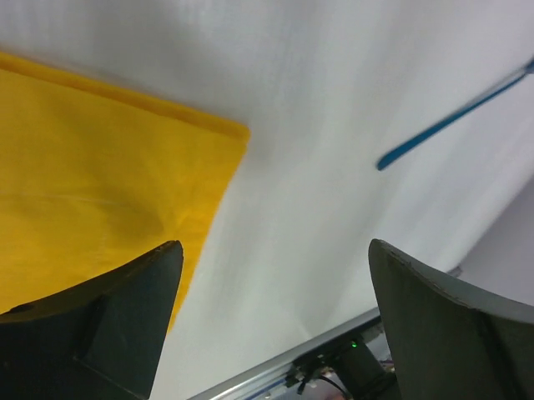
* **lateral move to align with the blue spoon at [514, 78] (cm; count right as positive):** +18.3
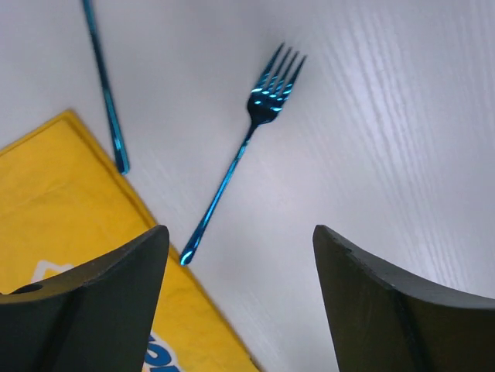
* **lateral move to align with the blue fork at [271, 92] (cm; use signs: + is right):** +2.1
